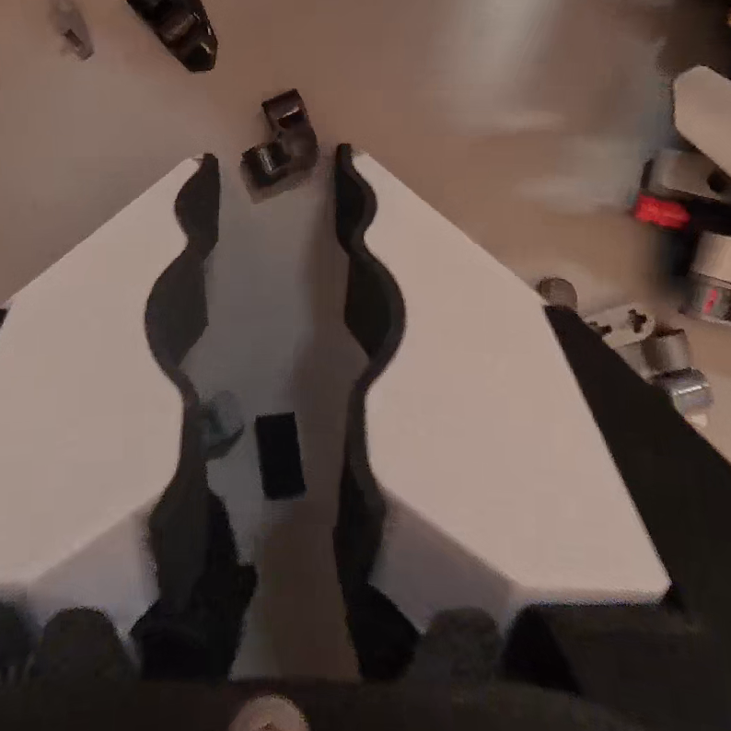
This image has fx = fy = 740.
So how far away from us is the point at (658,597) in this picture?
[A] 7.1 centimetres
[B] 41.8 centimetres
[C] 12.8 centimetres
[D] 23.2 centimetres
[A] 7.1 centimetres
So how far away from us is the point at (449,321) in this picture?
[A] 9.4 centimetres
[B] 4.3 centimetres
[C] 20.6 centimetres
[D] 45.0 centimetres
[A] 9.4 centimetres
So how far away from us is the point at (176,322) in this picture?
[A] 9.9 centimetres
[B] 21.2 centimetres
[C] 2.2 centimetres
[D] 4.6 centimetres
[A] 9.9 centimetres
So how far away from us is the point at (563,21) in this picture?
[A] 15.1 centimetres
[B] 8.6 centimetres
[A] 15.1 centimetres
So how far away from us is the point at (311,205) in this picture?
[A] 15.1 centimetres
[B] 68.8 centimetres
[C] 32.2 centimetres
[A] 15.1 centimetres
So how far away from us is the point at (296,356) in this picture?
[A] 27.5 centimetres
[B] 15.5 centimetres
[B] 15.5 centimetres
